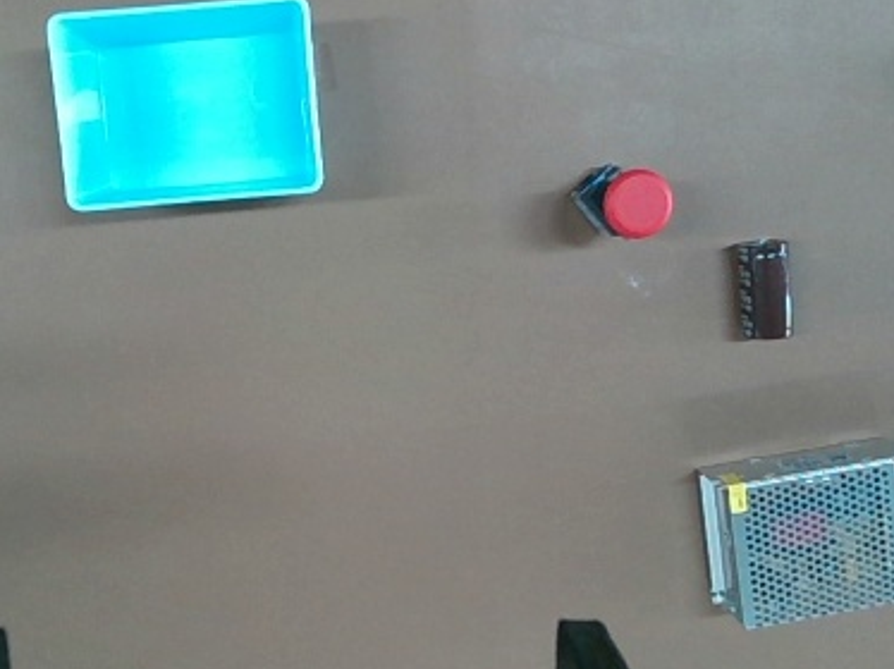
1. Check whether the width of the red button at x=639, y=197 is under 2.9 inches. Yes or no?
Yes.
